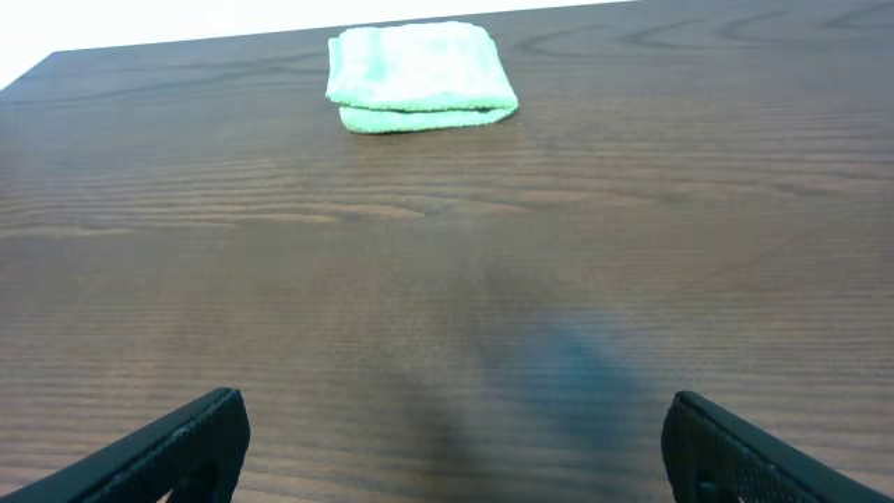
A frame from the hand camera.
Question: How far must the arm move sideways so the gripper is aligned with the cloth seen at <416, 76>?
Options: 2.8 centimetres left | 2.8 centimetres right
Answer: 2.8 centimetres left

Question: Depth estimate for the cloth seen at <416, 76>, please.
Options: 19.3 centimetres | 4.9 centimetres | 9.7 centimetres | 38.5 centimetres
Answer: 38.5 centimetres

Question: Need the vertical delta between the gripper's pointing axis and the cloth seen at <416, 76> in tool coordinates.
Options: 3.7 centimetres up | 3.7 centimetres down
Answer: 3.7 centimetres up

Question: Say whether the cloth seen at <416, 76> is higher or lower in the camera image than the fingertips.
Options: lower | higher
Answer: higher

